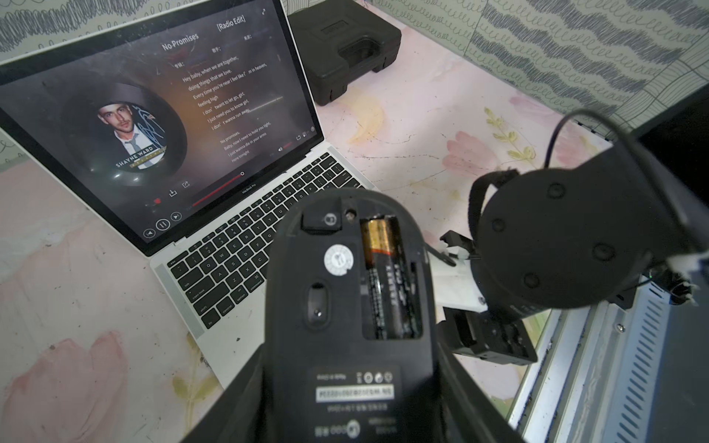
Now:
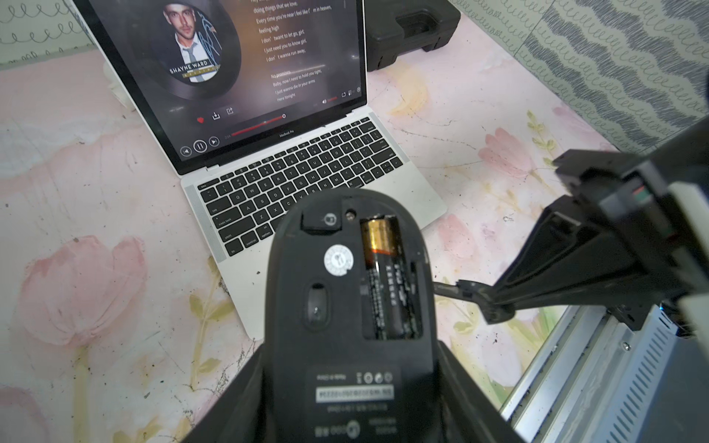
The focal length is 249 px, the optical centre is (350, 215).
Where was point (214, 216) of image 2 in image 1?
[187, 291]
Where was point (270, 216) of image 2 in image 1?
[243, 277]
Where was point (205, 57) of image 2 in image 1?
[149, 143]
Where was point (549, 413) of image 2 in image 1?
[554, 416]
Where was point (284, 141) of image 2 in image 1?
[247, 197]
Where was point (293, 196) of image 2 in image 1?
[263, 251]
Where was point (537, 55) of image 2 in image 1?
[485, 50]
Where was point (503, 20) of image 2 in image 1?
[446, 23]
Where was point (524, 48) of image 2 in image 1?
[472, 45]
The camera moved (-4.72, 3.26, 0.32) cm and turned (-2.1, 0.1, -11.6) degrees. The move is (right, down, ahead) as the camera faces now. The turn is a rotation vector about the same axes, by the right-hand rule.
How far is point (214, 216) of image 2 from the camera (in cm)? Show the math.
In image 1: (187, 291)
Lens distortion: small
With the camera's turn undone = (187, 291) rotated by (2.1, -0.1, 11.6) degrees = (177, 247)
Parallax in x = 177 − 214 = -37 px
Pixels from centre = 177 − 350 = -173 px
Depth = (focal length × move right − pixels from centre × move ahead) / parallax = (249 × (-4.72) − (-173) × 0.32) / (-37) = (-1175.28 − (-55.36)) / (-37) = -1119.92 / (-37) = 30.3 cm
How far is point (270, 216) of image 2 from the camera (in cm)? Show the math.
In image 1: (243, 277)
Lens distortion: small
With the camera's turn undone = (243, 277) rotated by (2.1, -0.1, 11.6) degrees = (234, 245)
Parallax in x = 234 − 270 = -36 px
Pixels from centre = 234 − 350 = -116 px
Depth = (focal length × move right − pixels from centre × move ahead) / parallax = (249 × (-4.72) − (-116) × 0.32) / (-36) = (-1175.28 − (-37.12)) / (-36) = -1138.16 / (-36) = 31.6 cm
